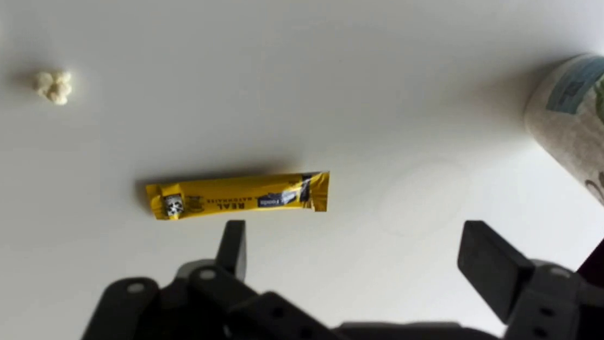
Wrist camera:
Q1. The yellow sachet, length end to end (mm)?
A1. around 107 millimeters

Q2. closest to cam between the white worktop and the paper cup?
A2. the paper cup

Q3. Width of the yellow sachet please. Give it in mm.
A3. around 21 millimeters

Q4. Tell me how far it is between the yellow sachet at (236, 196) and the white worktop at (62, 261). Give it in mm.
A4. around 126 millimeters

